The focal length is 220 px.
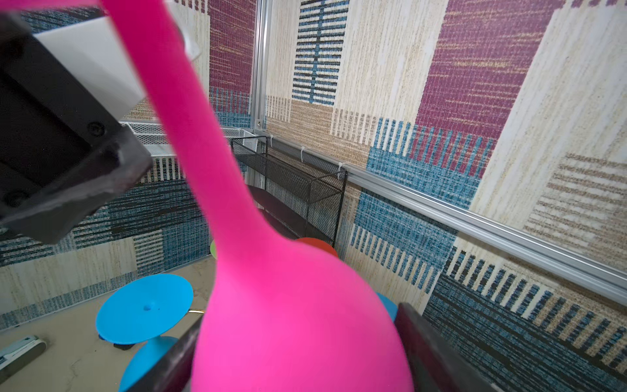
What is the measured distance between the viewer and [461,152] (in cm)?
38.4

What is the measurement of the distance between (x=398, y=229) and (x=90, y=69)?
20.13 inches

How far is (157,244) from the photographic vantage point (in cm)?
67.4

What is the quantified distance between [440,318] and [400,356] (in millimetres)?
503

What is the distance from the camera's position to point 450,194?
40.9 centimetres

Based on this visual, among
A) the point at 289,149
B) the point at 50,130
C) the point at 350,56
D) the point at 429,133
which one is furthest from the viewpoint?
the point at 289,149

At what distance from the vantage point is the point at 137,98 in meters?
0.152

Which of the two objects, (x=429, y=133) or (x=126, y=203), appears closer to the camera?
(x=429, y=133)

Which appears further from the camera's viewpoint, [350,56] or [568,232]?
[350,56]

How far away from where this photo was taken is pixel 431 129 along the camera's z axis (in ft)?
1.339

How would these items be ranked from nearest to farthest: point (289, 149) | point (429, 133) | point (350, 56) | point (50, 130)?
point (50, 130)
point (429, 133)
point (350, 56)
point (289, 149)

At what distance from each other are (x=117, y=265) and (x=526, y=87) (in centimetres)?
95.6

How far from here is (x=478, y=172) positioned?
372 mm

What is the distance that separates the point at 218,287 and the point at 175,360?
3.1 centimetres

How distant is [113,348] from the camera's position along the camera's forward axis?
0.453 m

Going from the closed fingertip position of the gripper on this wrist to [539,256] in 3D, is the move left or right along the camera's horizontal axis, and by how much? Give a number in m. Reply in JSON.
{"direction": "right", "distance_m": 0.320}

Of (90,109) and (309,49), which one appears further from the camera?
(309,49)

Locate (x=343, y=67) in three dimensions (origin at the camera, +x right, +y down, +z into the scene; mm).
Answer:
(78, -272, 508)

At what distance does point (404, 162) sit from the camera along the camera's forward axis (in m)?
0.456

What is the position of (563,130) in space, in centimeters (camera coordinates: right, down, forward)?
(34.4, -8.0, 29.9)

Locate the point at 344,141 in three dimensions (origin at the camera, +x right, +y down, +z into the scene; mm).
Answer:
(85, -119, 546)

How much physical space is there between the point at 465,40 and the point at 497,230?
0.283m

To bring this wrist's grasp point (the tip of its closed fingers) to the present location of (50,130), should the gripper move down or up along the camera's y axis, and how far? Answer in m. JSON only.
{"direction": "up", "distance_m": 0.081}

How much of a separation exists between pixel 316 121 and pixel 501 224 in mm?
438

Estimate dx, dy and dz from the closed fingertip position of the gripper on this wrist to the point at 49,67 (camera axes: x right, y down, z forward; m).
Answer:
(-0.126, -0.108, 0.013)

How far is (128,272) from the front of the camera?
641 millimetres

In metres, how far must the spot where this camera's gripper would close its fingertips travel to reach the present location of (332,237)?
0.539
